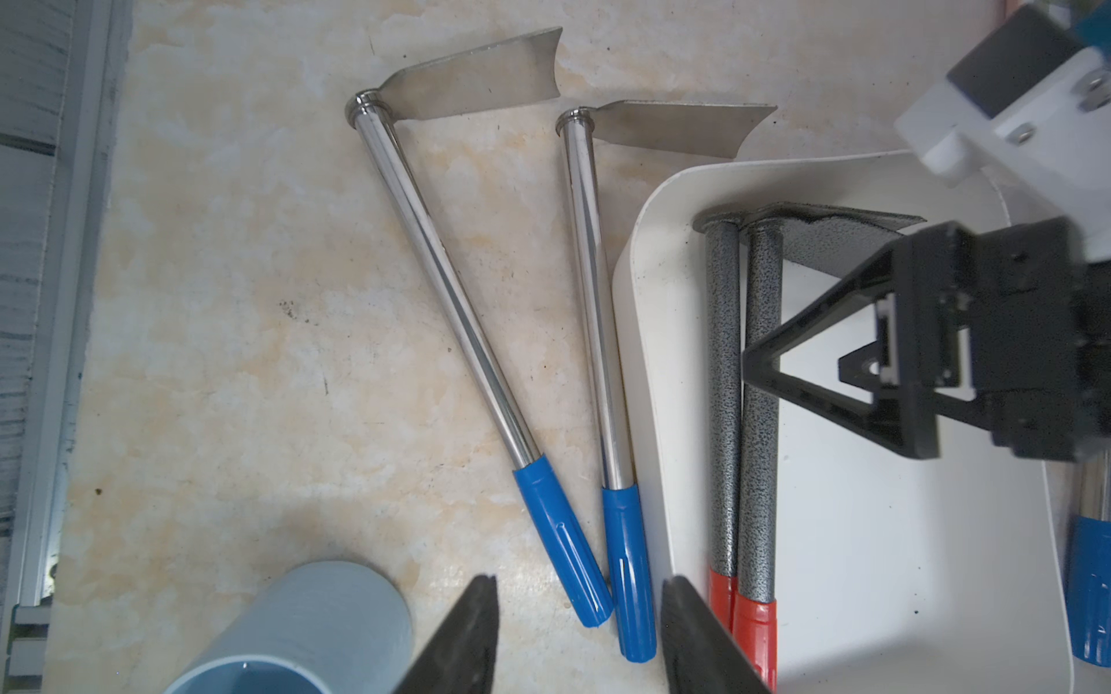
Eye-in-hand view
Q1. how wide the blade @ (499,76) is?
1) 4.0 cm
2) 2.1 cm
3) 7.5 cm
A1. 1

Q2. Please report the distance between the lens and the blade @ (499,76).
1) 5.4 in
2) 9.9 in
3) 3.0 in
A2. 2

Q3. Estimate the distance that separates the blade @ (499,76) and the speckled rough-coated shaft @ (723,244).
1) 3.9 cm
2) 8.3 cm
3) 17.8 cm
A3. 3

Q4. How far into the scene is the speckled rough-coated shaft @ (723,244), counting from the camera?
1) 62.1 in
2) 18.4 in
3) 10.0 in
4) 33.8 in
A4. 3

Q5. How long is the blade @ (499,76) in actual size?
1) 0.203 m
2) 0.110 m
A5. 2

